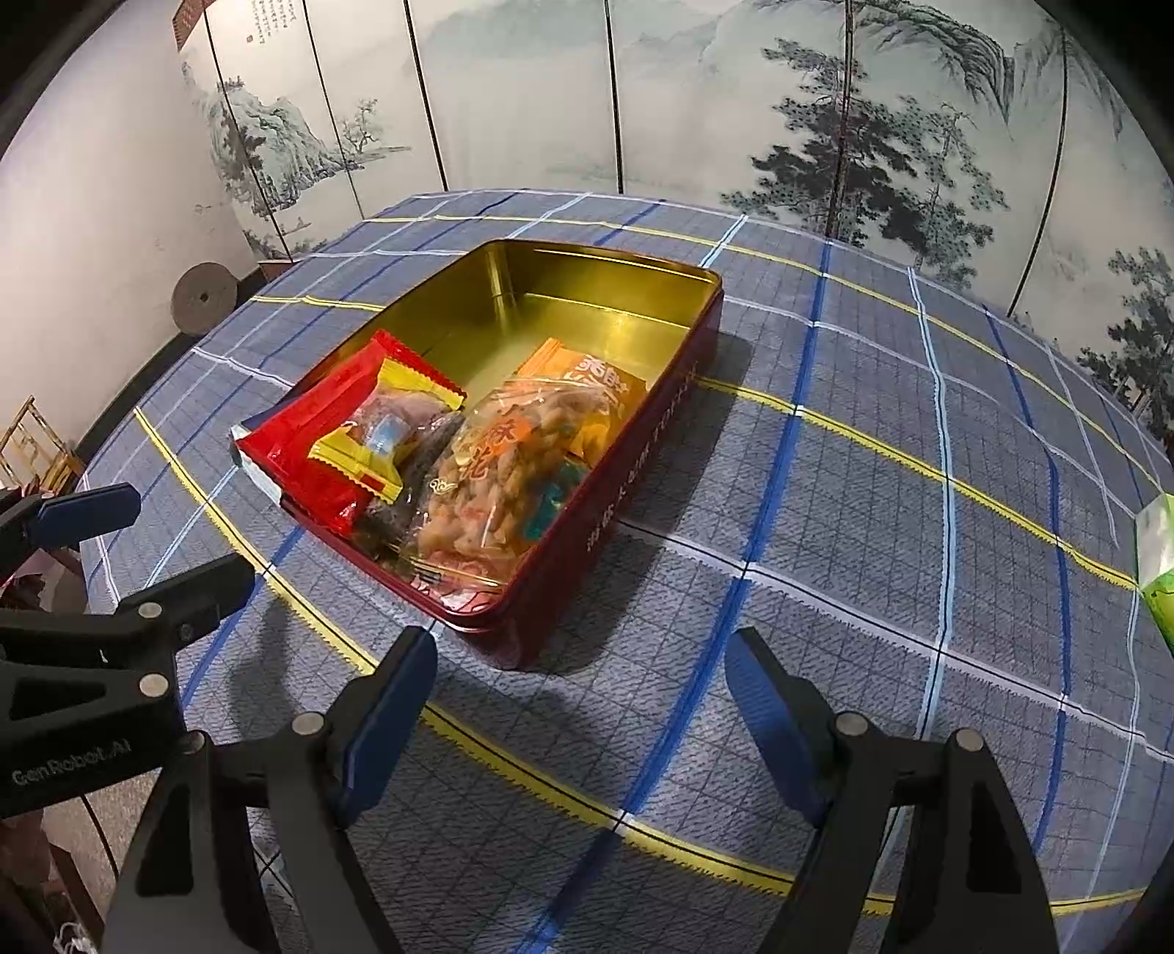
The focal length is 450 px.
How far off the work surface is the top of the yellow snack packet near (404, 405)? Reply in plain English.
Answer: It reaches 6.3 cm.
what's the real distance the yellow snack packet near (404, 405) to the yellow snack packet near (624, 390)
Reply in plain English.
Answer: Best guess: 10.0 cm.
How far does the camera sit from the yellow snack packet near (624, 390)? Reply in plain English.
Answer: It's about 20.6 cm away.
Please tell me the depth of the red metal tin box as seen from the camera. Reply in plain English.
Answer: 30.2 cm.
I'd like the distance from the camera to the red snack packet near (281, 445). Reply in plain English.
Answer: I'd say 14.8 cm.
